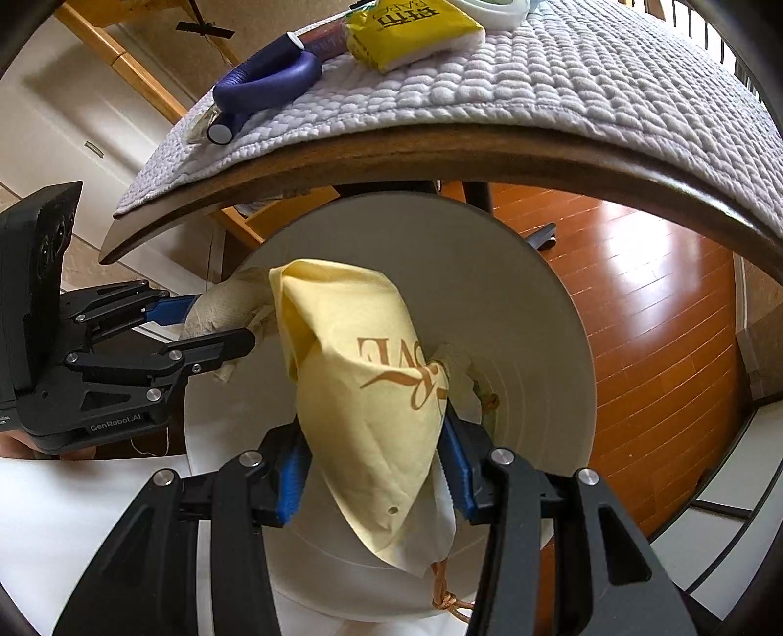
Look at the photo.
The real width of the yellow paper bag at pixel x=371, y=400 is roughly 47 mm.
